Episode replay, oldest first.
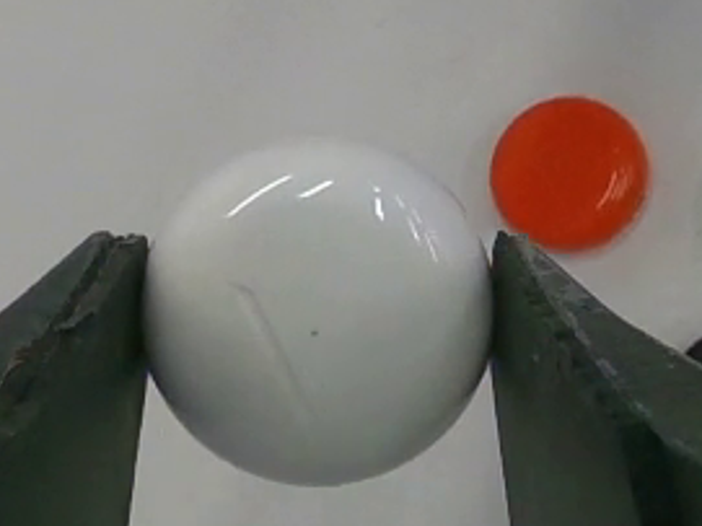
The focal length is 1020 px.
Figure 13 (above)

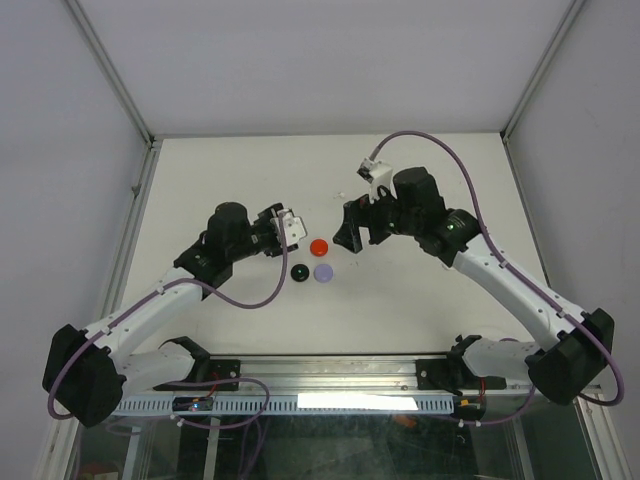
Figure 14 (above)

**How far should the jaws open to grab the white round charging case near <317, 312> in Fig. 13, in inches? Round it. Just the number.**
2

